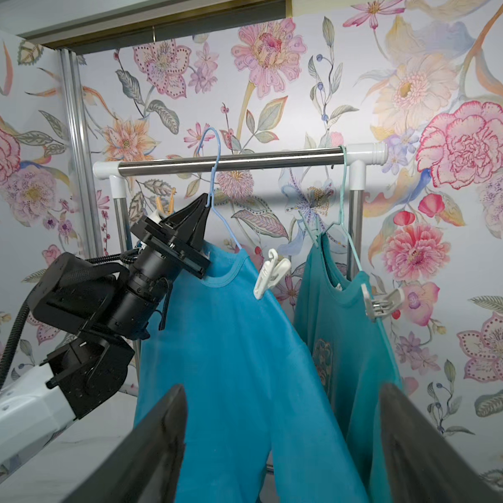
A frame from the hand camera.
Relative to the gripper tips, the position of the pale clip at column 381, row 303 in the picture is higher.
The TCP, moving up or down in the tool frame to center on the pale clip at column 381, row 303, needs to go 8 cm down.
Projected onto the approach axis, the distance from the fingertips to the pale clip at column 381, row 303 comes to 15 cm.
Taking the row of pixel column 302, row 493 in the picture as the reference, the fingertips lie above it.
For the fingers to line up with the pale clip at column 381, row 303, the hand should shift 9 cm right.
